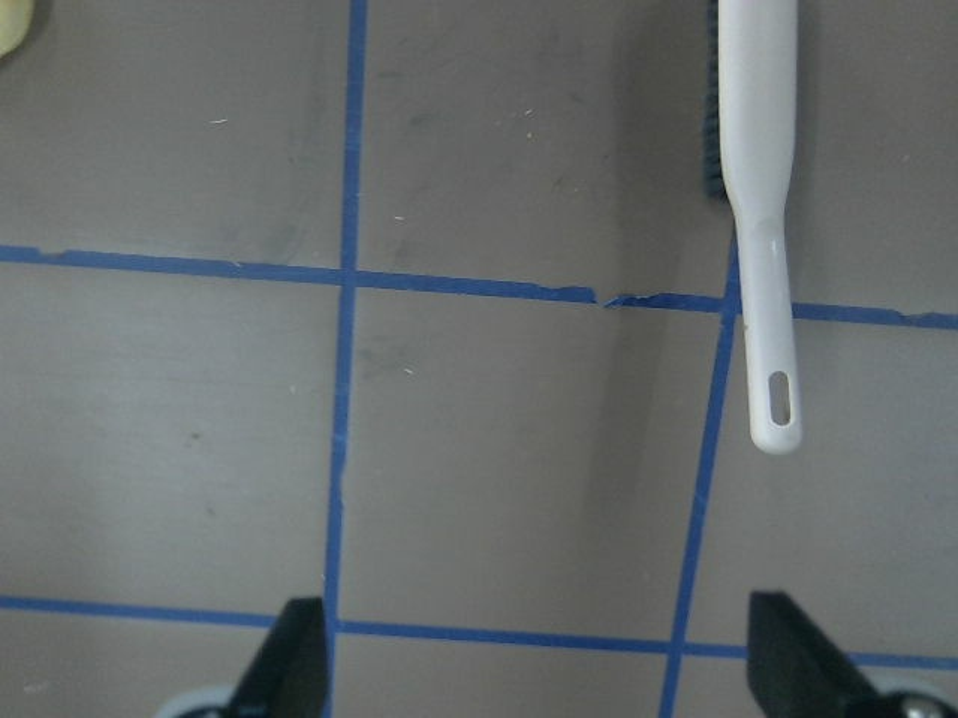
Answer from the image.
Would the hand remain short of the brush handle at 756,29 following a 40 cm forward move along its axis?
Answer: no
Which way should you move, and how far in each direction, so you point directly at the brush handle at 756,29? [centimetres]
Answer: 12.5 cm to the right, then 20.5 cm up
